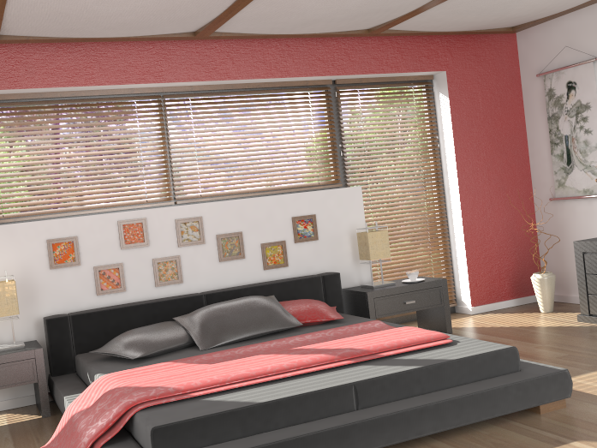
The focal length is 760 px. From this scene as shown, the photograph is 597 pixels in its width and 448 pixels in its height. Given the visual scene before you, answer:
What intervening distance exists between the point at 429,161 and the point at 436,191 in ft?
0.90

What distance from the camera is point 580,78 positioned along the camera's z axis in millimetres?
6208

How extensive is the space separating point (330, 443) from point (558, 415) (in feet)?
3.89

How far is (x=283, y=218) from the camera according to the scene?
5.76m

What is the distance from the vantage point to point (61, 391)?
440 centimetres

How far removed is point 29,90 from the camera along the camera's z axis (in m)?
5.17

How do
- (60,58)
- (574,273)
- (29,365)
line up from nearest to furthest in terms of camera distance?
(29,365) < (60,58) < (574,273)

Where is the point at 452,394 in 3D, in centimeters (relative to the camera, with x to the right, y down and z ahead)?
(70, 77, 347)

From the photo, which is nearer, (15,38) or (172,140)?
(15,38)

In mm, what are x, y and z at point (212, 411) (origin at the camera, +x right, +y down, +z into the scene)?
(-356, 779, 3152)

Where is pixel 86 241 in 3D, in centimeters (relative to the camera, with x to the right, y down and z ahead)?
(-144, 12, 515)

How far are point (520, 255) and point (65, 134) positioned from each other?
13.2 feet

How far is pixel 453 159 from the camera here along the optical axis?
6570 millimetres

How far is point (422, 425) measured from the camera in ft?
11.0

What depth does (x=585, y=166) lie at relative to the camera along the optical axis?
247 inches

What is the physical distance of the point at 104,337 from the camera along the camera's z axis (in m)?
5.00

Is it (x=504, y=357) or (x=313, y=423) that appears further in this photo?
(x=504, y=357)

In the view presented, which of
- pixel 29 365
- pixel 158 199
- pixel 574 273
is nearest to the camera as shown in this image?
pixel 29 365

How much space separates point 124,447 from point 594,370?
2.67 meters

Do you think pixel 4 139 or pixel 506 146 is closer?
pixel 4 139

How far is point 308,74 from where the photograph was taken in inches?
235

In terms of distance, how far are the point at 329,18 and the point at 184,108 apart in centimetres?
138

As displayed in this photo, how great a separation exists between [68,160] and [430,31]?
9.83ft
